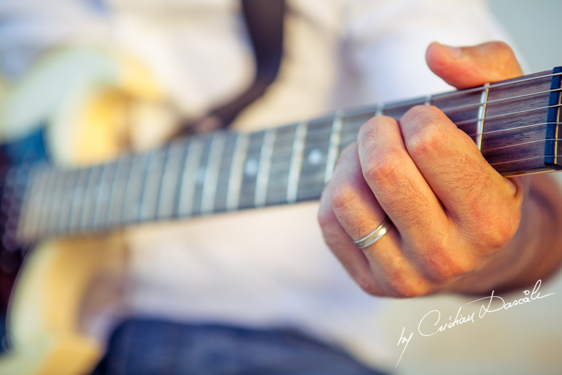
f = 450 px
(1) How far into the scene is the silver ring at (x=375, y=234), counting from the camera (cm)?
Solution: 21.9
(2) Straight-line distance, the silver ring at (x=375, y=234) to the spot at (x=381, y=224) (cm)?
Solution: 0.6
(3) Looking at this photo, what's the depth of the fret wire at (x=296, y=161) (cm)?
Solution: 27.1
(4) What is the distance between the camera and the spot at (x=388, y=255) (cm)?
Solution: 22.2
